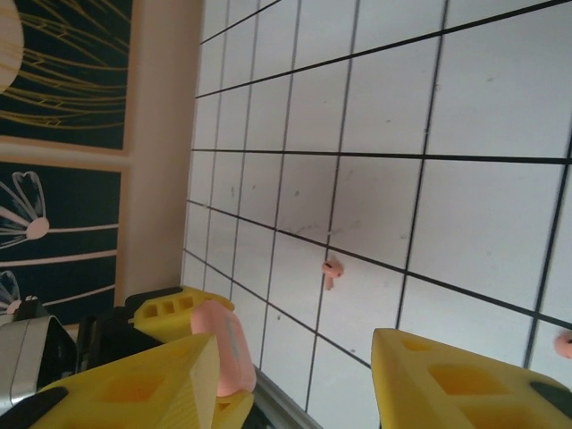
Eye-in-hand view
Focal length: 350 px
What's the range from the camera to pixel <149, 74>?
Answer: 27.4 inches
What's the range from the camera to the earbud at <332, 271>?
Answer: 14.4 inches
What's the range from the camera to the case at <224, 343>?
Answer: 8.0 inches
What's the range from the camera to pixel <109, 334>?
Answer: 9.1 inches
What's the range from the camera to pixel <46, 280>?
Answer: 25.6 inches
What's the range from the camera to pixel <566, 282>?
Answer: 8.5 inches
